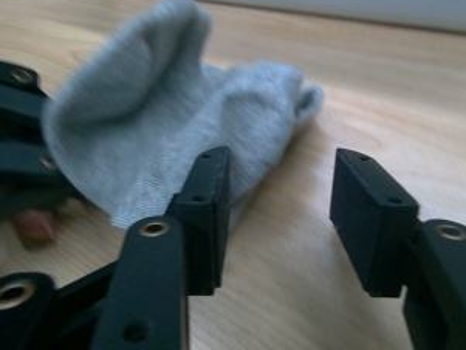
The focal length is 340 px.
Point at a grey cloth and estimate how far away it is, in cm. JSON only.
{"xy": [147, 107], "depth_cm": 10.6}
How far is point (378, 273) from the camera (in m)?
0.075
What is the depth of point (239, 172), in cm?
10.2
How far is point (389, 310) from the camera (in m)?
0.098
